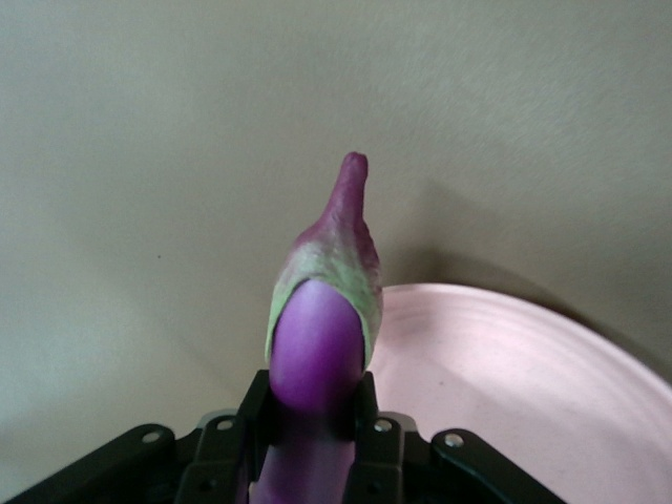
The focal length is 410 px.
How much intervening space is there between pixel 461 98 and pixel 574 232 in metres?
0.068

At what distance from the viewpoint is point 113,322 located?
1.078ft

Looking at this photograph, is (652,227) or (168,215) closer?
(652,227)

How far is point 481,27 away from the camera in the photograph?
15.5 cm

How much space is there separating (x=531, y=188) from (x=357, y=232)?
0.076 meters

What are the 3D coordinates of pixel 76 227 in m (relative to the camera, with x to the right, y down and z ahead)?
(-0.219, -0.024, 0.335)

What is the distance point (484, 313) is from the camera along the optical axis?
158mm

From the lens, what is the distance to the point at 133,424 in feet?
1.115

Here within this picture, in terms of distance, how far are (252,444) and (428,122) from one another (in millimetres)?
139

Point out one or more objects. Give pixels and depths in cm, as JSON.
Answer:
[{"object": "eggplant", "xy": [319, 315], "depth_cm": 12.0}, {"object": "pink plate", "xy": [524, 389], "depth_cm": 16.2}]

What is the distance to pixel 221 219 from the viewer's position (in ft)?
0.804

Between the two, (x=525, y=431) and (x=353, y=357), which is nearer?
(x=353, y=357)

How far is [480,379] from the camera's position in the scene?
17.1 cm

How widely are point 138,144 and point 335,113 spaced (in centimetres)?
15.8

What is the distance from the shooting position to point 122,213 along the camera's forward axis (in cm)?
29.8

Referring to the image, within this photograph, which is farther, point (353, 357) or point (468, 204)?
point (468, 204)

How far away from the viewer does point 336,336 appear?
0.394 feet

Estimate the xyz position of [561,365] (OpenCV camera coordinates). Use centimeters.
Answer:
(8.2, 4.1, 15.0)
